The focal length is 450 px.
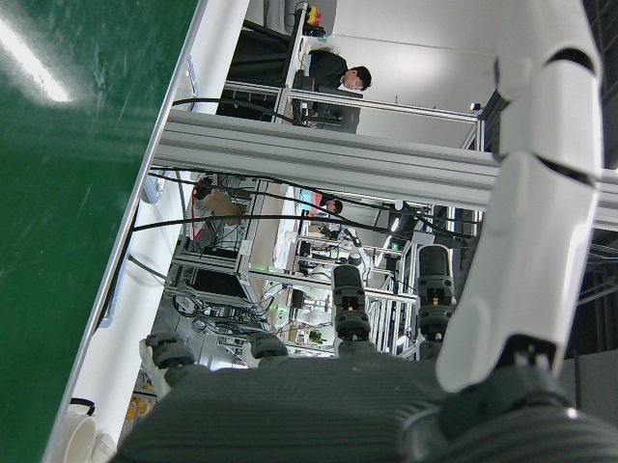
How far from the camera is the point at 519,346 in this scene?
0.075 m

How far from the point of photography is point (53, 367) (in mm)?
247

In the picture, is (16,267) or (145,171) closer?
(16,267)

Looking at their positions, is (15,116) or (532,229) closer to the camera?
(532,229)

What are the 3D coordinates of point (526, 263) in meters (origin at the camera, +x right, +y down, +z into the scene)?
(0.037, 0.005, 0.076)

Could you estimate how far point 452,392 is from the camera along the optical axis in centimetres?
8.3

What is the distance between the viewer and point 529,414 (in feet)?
0.228

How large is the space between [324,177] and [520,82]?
15.85 inches

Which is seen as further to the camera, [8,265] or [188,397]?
[8,265]

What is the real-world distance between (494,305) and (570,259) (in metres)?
0.014

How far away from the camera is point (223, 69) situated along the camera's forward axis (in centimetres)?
124.9

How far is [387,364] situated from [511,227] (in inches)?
1.69

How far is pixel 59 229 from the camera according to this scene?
0.229m

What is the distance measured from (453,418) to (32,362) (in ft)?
0.728

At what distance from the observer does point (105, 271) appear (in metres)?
0.292

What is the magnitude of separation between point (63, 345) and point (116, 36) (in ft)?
0.585

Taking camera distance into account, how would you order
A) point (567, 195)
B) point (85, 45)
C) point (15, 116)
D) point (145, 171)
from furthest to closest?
point (145, 171) → point (85, 45) → point (15, 116) → point (567, 195)

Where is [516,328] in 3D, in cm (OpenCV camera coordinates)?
(3.4, 1.6, 7.5)

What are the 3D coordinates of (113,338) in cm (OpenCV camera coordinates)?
(-39.4, 20.7, 89.6)

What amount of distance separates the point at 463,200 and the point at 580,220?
1.393 feet

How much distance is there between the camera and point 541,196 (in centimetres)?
7.8

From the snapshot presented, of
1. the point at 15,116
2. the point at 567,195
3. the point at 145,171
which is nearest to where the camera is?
the point at 567,195

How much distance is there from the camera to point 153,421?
82 mm
